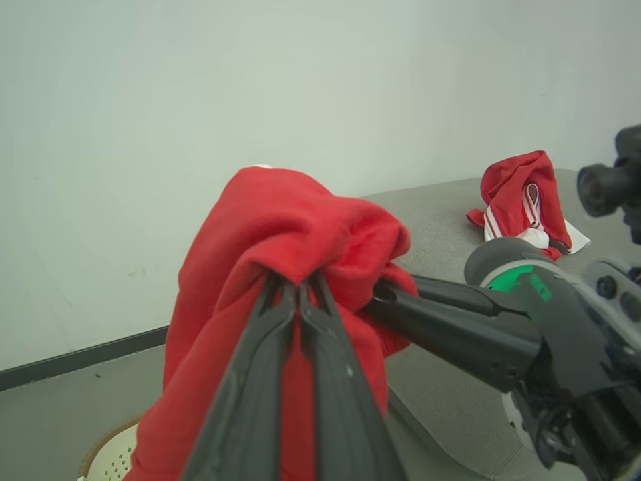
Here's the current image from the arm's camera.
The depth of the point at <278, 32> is 58.2 centimeters.
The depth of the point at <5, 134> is 43.2 centimeters.
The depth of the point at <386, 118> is 80.5 centimeters.
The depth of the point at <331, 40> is 64.3 centimeters.
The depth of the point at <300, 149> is 72.0 centimeters.
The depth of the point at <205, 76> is 55.1 centimeters.
